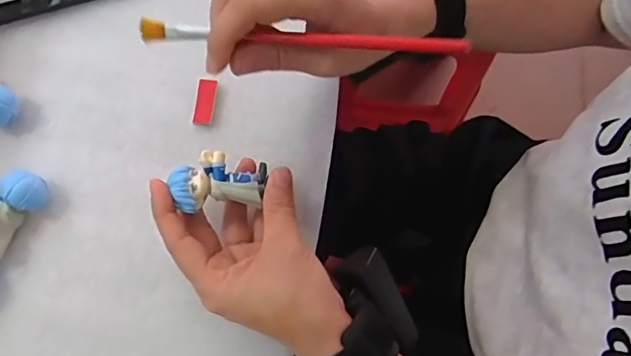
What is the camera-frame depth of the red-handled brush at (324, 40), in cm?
25.1
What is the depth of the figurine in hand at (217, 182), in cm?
30.4
